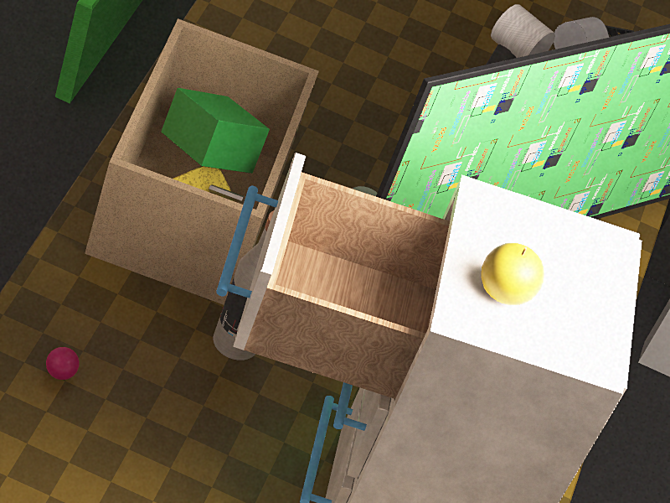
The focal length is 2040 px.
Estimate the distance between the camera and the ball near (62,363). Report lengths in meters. about 2.45 metres
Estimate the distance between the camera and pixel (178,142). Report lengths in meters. about 2.65 metres
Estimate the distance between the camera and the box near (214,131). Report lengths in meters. about 2.60 metres
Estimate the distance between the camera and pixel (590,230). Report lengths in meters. about 2.23 metres
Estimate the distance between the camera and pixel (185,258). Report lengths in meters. about 2.59 metres
